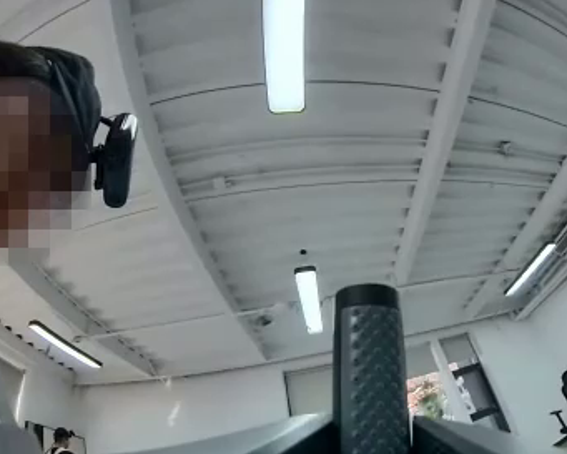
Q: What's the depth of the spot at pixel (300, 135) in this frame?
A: 173.7 centimeters
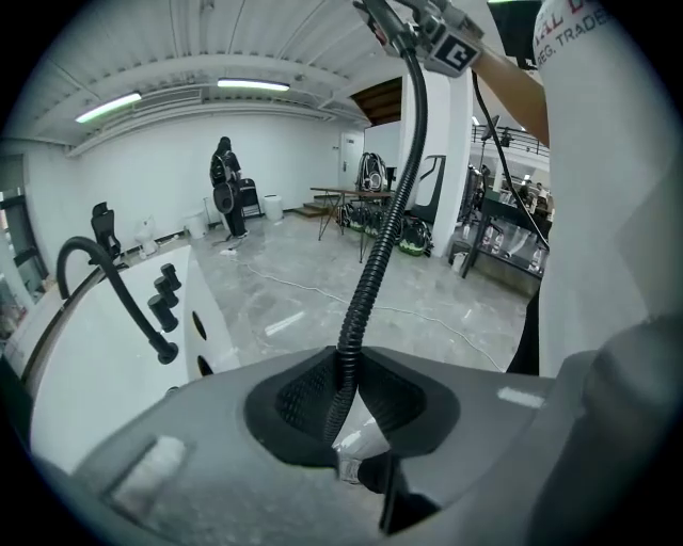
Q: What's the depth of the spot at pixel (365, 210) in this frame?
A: 266.1 centimeters
